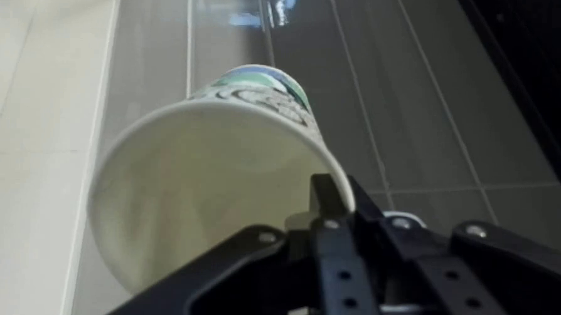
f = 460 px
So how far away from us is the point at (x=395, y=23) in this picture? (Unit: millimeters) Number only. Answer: 660
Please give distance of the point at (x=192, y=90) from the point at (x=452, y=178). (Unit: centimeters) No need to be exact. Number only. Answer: 32
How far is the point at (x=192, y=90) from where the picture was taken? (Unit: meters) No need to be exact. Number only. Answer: 0.56
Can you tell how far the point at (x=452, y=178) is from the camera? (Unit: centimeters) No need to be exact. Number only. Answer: 52
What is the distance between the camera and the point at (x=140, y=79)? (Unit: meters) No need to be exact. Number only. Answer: 0.56
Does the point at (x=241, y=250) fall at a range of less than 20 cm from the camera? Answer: yes
